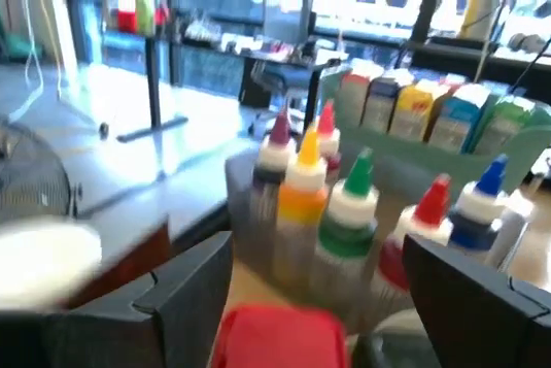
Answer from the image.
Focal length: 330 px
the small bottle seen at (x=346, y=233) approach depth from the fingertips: 3.1in
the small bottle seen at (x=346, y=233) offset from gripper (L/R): Right by 1.0in
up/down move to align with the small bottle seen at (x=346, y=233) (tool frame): Down by 1.4in
